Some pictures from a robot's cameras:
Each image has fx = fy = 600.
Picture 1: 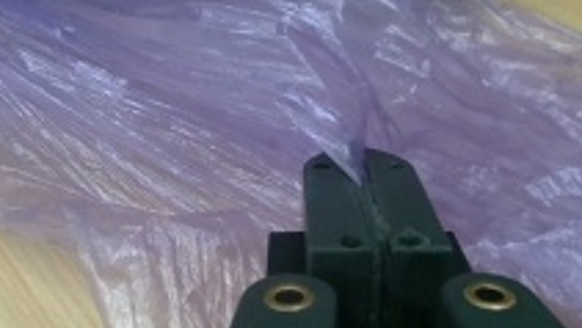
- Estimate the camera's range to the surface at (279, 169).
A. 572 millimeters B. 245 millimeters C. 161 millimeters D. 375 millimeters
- C
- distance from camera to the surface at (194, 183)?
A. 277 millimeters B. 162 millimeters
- B
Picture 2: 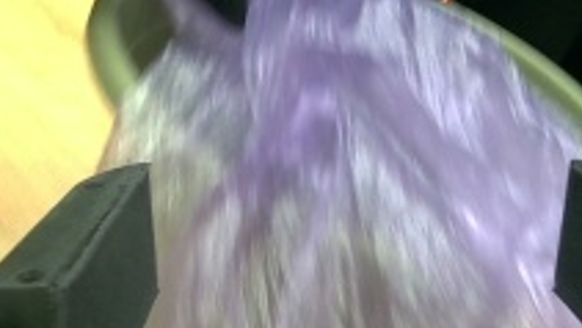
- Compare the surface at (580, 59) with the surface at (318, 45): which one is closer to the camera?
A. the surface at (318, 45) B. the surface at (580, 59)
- A
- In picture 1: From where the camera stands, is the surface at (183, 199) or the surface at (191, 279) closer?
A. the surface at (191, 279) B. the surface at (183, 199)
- A
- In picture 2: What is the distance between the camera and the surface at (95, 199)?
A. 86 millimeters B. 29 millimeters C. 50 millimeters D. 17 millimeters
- A
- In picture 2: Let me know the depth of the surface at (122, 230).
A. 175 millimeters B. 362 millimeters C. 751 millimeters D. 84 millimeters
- D
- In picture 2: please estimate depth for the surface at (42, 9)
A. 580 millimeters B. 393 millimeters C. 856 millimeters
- A
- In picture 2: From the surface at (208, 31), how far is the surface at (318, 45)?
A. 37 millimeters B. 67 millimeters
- A
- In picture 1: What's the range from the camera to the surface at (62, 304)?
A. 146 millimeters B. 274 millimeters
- A
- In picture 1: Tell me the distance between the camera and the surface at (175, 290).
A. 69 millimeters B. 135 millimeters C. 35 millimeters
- B
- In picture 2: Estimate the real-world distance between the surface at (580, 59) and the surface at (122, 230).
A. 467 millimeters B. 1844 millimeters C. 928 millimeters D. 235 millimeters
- B
